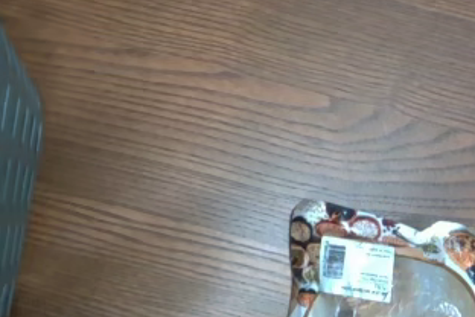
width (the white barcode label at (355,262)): 48 millimeters
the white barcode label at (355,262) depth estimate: 340 millimeters
